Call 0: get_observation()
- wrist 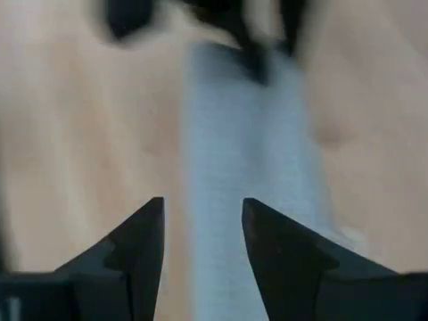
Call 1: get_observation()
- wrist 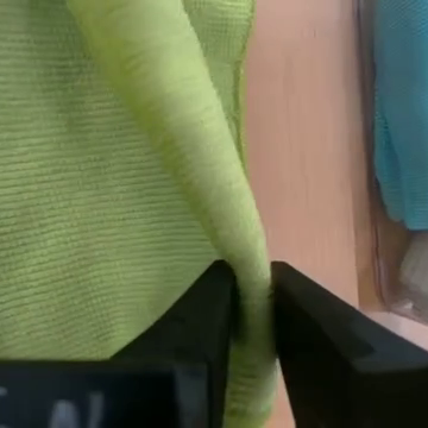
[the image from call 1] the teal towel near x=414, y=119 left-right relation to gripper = right
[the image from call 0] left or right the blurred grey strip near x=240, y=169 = right
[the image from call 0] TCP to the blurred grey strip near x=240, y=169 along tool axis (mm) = 91
